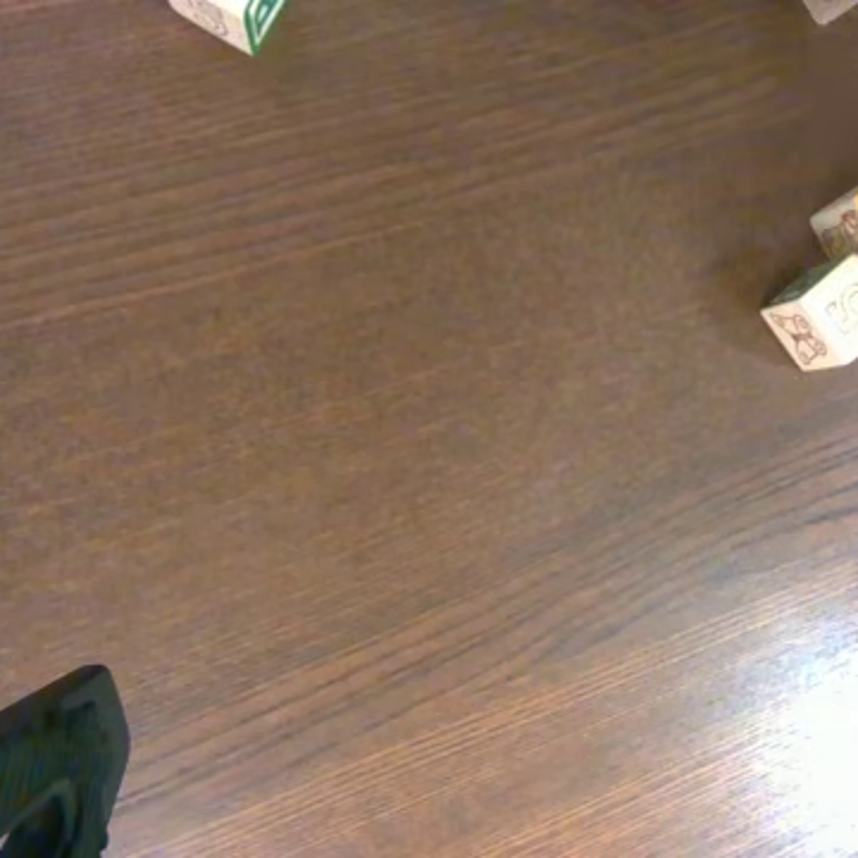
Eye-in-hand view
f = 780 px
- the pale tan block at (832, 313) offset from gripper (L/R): Right: 118 mm
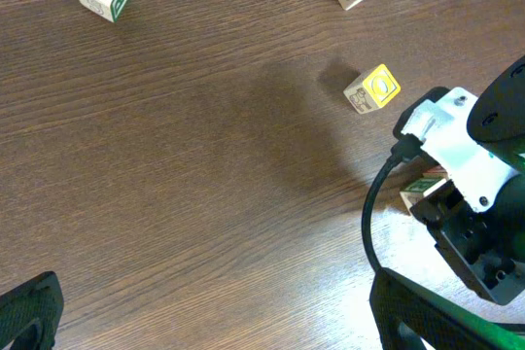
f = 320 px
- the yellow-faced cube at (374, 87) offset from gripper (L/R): Right: 142 mm
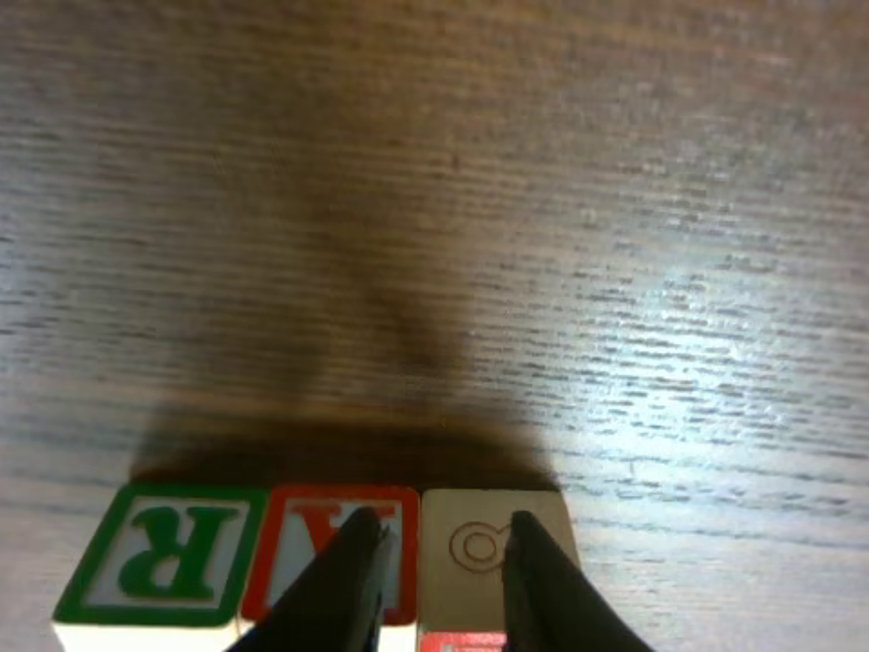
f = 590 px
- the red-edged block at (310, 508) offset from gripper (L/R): Left: 25 mm
